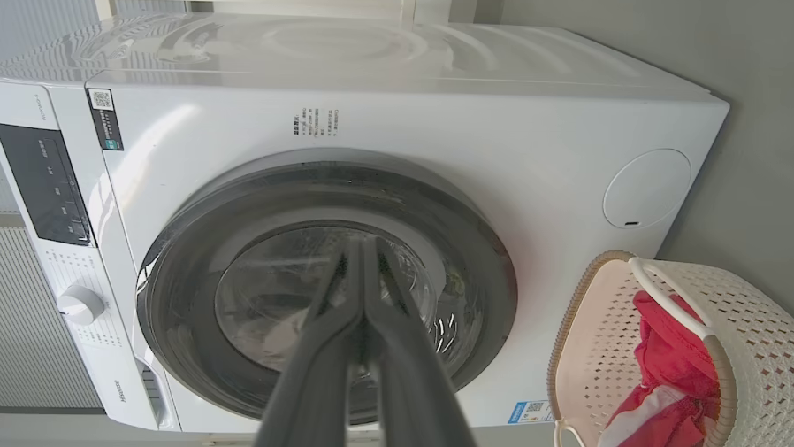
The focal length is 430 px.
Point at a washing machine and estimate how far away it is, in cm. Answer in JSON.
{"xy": [218, 141], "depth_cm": 42.7}
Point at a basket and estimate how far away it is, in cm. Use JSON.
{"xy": [768, 358], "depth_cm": 32.7}
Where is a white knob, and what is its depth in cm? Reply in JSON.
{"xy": [80, 306], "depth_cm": 54.4}
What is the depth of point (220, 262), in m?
0.489
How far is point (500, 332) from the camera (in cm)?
53.5
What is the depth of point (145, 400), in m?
0.645
